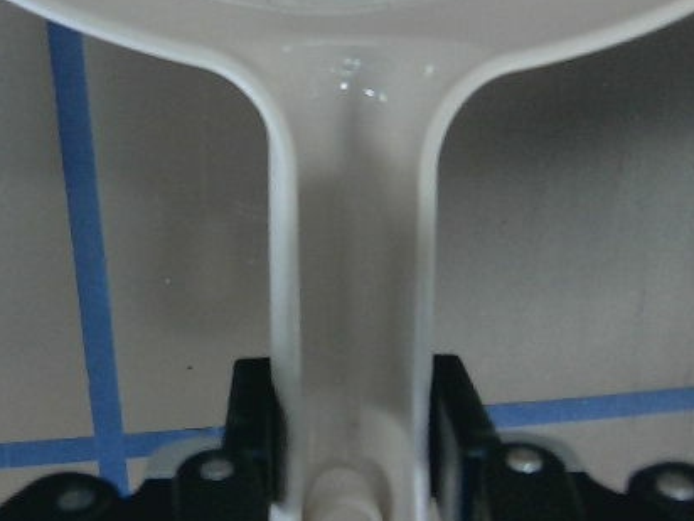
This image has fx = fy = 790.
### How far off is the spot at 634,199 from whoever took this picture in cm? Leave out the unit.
27.3

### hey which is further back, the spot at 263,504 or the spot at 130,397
spot at 130,397

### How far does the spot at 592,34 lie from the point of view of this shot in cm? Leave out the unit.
15.5

